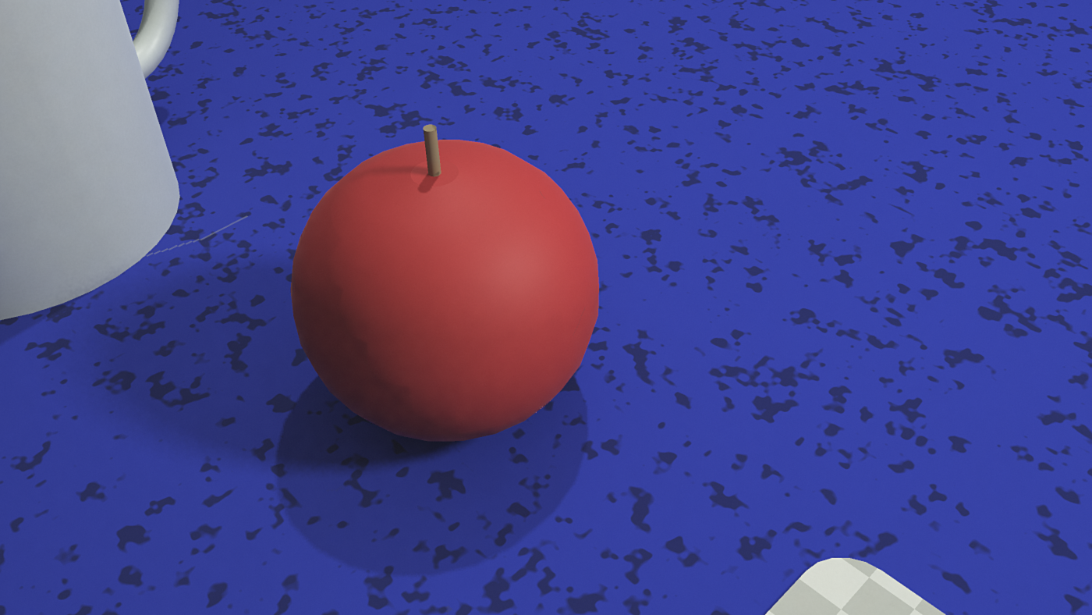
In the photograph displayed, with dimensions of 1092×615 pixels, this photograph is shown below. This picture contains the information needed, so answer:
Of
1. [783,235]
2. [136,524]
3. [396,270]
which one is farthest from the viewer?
[783,235]

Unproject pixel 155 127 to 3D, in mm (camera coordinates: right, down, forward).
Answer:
(-108, -50, 276)

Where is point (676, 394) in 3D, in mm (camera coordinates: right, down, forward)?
(30, 20, 232)

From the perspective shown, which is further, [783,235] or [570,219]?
[783,235]

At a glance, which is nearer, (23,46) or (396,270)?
(396,270)

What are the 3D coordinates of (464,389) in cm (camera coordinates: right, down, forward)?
(-1.5, 1.6, 18.9)

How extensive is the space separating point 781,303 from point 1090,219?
0.098 metres

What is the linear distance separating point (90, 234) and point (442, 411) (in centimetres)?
12.2

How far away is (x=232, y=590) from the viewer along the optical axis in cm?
19.5

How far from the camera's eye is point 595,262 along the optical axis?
0.691 ft

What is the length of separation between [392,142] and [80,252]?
3.92 inches

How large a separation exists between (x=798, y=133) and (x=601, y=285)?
97 mm

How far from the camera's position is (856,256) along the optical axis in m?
0.268

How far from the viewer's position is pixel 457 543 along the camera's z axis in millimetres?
202

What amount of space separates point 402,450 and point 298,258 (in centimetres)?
4.9

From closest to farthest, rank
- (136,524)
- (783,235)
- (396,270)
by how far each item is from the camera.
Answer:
(396,270) < (136,524) < (783,235)

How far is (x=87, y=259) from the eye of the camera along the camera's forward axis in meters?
0.258

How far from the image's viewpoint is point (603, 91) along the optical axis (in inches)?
13.18

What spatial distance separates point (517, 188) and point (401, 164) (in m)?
0.024

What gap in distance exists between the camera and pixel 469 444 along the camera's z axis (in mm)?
221

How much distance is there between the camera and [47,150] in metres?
0.237

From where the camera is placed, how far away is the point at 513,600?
7.57 inches
